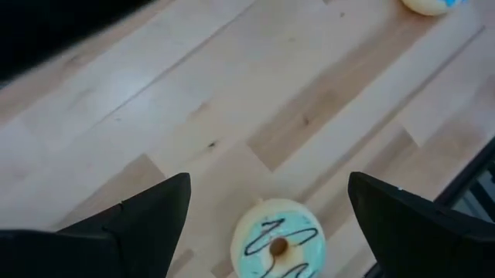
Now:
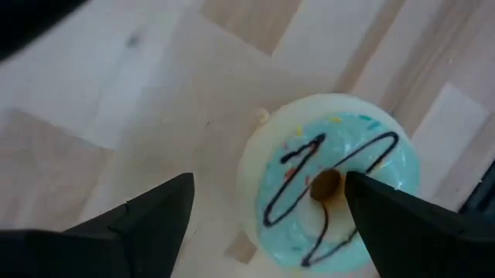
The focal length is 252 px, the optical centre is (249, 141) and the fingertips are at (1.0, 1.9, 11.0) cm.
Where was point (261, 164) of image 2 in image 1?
[253, 222]
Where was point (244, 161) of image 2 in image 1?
[242, 218]
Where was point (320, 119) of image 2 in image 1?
[284, 211]
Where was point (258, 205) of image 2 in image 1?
[245, 242]
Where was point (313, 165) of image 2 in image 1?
[275, 232]
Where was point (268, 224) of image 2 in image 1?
[246, 253]
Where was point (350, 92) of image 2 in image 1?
[305, 200]
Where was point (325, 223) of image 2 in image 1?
[272, 264]
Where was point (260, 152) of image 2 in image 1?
[253, 217]
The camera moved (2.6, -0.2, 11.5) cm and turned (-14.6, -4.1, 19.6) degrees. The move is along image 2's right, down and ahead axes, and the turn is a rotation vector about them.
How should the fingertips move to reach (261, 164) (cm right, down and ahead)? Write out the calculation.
In image 1: (253, 222)
Lens distortion: small
Corrected for the turn = (253, 222) rotated by (14.6, 4.1, -19.6) degrees = (286, 148)
Disparity in x = 286 - 261 = 25 px
Pixels from centre = 286 - 249 = 37 px
Depth = (focal length * move right - pixels from centre * move ahead) / disparity = (252 * 2.6 - 37 * 11.5) / 25 = (655.2 - 425.5) / 25 = 229.7 / 25 = 9.2 cm
Right of the camera = (x - centre x) * depth / focal length = (261 - 249) * 9.2 / 252 = 0.4 cm
Down from the camera = (y - centre y) * depth / focal length = (164 - 141) * 9.2 / 252 = 0.8 cm
Offset = (right, down, depth) - fingertips = (0.4, 0.8, 9.2) - (1.0, 1.9, 11.0) = (-0.6, -1.1, -1.8) cm
Would closing now pinch that exact spot? maybe
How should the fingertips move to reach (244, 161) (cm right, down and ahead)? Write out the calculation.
In image 1: (242, 218)
Lens distortion: small, but the point shifts too little to triangulate reliably
Depth by eye: about 11.3 cm
Right of the camera = (x - centre x) * depth / focal length = (244 - 249) * 11.3 / 252 = -0.2 cm
Down from the camera = (y - centre y) * depth / focal length = (161 - 141) * 11.3 / 252 = 0.9 cm
Offset = (right, down, depth) - fingertips = (-0.2, 0.9, 11.3) - (1.0, 1.9, 11.0) = (-1.2, -1.0, 0.3) cm
Would closing now pinch that exact spot? maybe
